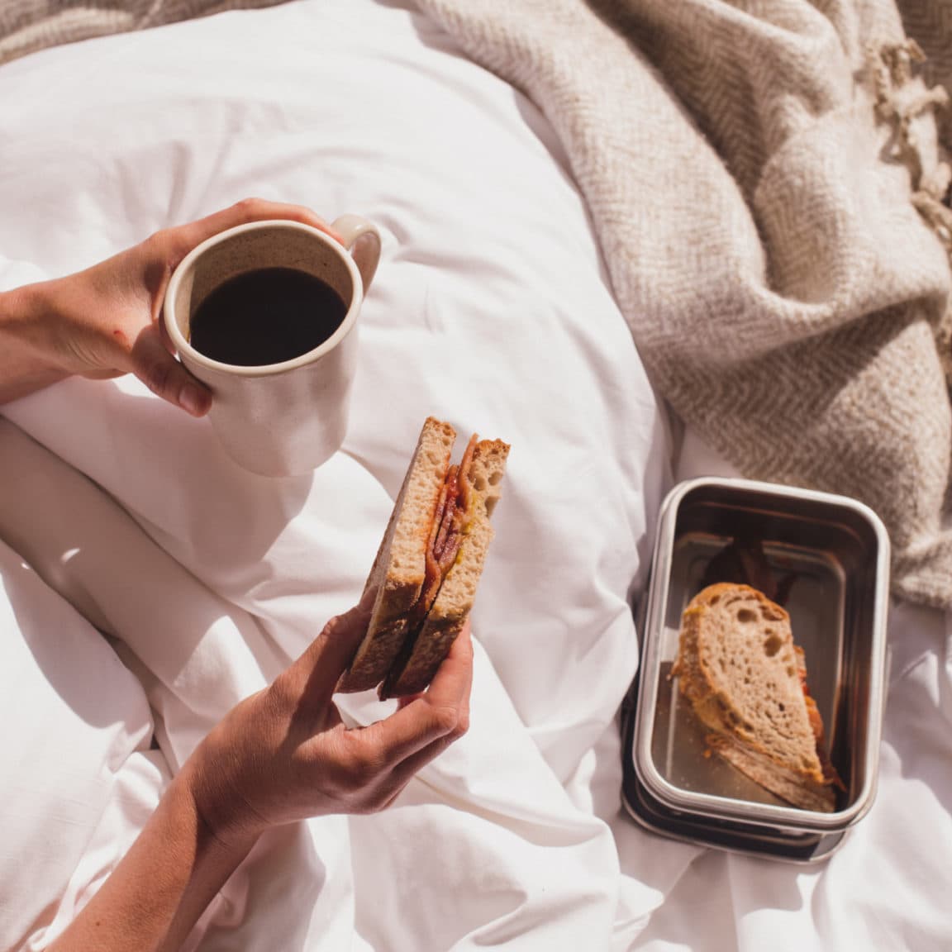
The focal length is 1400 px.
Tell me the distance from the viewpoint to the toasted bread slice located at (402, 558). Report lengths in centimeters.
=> 53.5 cm
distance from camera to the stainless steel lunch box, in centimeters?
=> 81.6 cm
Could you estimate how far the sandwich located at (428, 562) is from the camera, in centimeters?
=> 55.2 cm
